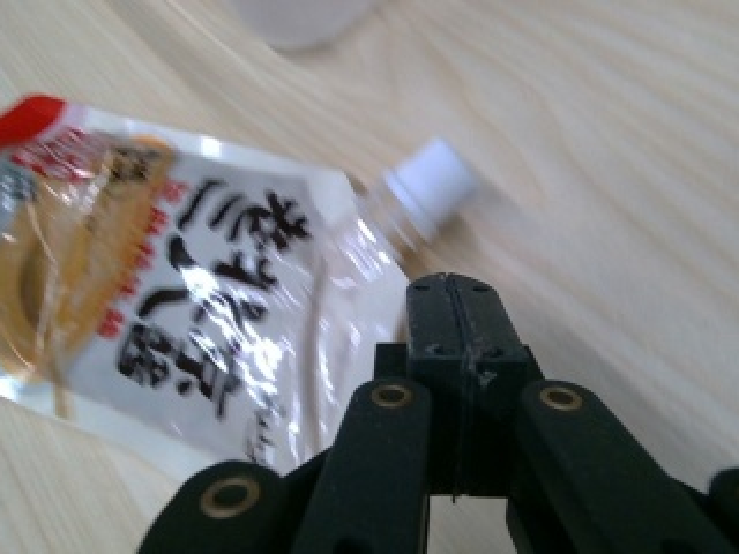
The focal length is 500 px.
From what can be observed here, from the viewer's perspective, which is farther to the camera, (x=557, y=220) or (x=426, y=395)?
(x=557, y=220)

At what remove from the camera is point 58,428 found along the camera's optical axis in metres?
0.15

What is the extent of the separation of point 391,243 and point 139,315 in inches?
3.02

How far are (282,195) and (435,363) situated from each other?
3.46 inches

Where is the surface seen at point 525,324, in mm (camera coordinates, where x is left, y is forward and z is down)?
(-40, 126, 12)

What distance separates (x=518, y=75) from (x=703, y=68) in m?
0.05

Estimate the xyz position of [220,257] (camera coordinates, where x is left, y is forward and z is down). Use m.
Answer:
(0.042, 0.146, -0.006)

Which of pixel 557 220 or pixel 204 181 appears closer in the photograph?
pixel 557 220

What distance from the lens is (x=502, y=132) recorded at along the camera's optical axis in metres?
0.15

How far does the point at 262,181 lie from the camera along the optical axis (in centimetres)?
15.5

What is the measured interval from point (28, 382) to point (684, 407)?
178mm

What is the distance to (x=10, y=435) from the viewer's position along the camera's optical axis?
0.15 metres

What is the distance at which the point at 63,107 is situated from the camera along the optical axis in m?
0.19

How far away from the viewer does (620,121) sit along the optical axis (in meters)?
0.14

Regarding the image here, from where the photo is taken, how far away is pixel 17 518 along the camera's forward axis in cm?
14.0

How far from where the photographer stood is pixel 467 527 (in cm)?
11.3

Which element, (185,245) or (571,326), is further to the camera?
(185,245)

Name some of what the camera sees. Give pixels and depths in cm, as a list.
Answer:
- pouch [139, 287]: 15.0 cm
